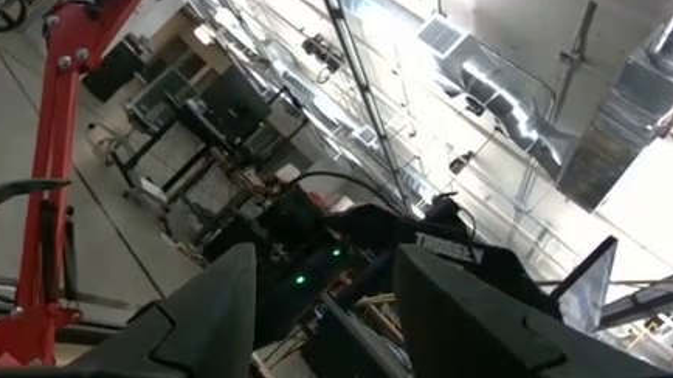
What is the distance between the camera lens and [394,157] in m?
4.33

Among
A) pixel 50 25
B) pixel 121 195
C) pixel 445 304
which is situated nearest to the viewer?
pixel 445 304

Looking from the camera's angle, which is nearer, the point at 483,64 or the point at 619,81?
the point at 619,81

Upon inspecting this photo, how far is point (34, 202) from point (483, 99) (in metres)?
3.02

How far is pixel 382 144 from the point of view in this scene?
4334 mm

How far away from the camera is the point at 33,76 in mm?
3515

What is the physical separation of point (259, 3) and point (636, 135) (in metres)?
3.23

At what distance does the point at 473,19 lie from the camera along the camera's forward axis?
3.14m

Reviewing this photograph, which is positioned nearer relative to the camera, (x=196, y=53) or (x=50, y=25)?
(x=50, y=25)

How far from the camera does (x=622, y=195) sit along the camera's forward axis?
10.381ft

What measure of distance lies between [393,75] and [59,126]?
4.02 meters

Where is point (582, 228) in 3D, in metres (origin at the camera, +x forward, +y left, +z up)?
(3.695, -1.698, -0.273)

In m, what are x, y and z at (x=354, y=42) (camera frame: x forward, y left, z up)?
(4.164, -0.138, 1.212)

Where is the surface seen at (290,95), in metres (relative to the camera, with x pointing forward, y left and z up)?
(4.416, 0.413, 0.831)

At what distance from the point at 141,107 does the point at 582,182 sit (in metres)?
3.36

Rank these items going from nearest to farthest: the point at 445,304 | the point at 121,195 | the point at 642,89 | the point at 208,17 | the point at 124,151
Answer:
the point at 445,304 < the point at 642,89 < the point at 121,195 < the point at 124,151 < the point at 208,17

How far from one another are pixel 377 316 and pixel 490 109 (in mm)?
2044

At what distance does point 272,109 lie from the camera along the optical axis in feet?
14.42

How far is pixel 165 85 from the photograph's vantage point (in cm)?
426.0

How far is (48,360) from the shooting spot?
1.098 feet

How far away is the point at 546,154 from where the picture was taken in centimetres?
311.0

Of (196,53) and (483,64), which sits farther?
(196,53)

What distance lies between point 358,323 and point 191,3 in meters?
4.04
